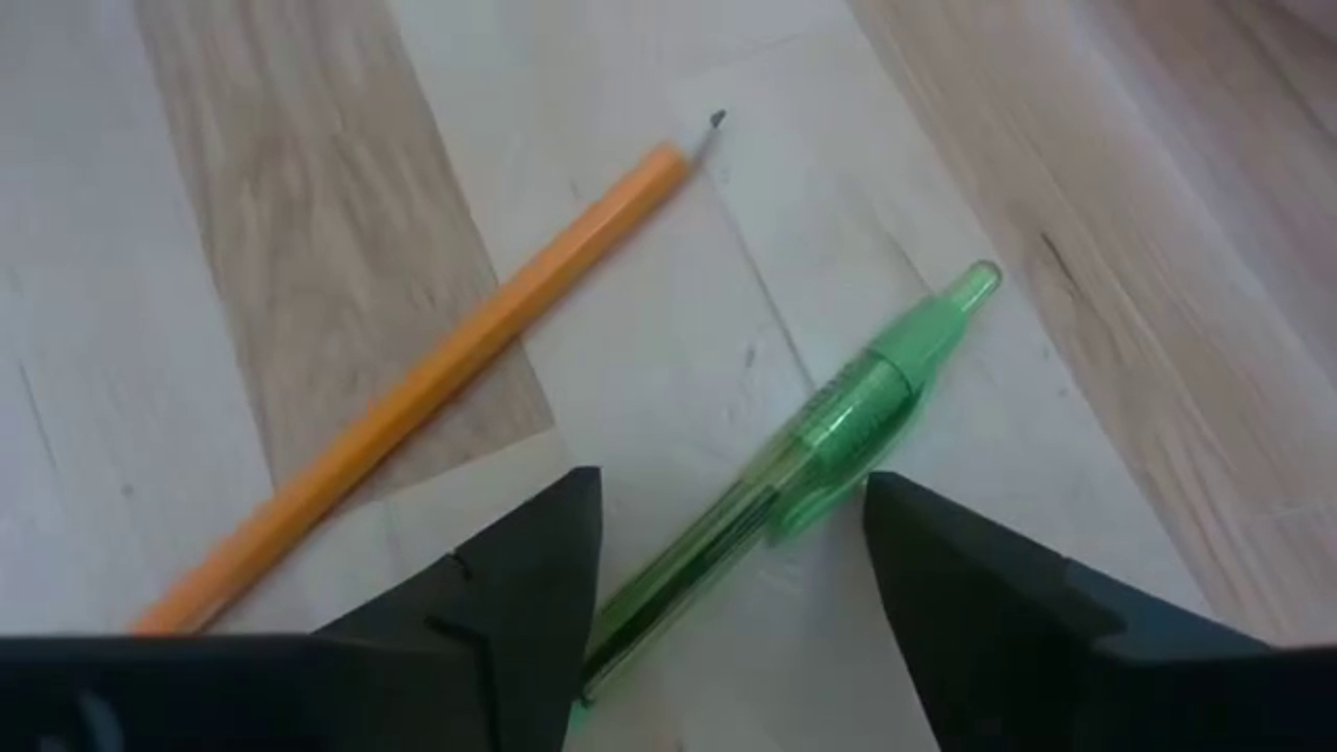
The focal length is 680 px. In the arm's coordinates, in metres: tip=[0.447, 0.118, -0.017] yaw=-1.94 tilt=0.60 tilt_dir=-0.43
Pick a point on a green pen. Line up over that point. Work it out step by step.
Green pen: at (838, 427)
Going straight down, the gripper lands at: (737, 495)
Offset right in the image ≈ 0.016 m
Offset up in the image ≈ 0.011 m
Image right, in the arm's axes = (cos(yaw), sin(yaw)) = (cos(-1.94), sin(-1.94)) = (-0.361, -0.933)
Image up, in the arm's axes = (-sin(yaw), cos(yaw)) = (0.933, -0.361)
Move = offset right × image right + offset up × image up = 0.016 × (-0.361, -0.933) + 0.011 × (0.933, -0.361) = (0.004, -0.019) m
Target = tip + move = (0.447, 0.118) + (0.004, -0.019) = (0.451, 0.099) m
Length of the move = √(0.004² + (-0.019)²) = 0.019 m
Already lined up (within 0.02 m)? 0.019 < 0.02, so yes
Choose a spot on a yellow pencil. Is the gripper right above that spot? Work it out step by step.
Yellow pencil: at (437, 366)
Going straight down, the gripper lands at: (737, 495)
Offset right in the image ≈ -0.047 m
Offset up in the image ≈ 0.019 m
Image right, in the arm's axes = (cos(yaw), sin(yaw)) = (cos(-1.94), sin(-1.94)) = (-0.361, -0.933)
Image up, in the arm's axes = (-sin(yaw), cos(yaw)) = (0.933, -0.361)
Move = offset right × image right + offset up × image up = -0.047 × (-0.361, -0.933) + 0.019 × (0.933, -0.361) = (0.035, 0.037) m
Target = tip + move = (0.447, 0.118) + (0.035, 0.037) = (0.482, 0.155) m
Length of the move = √(0.035² + 0.037²) = 0.051 m
Lined up (within 0.02 m)? 0.051 ≥ 0.02, so no
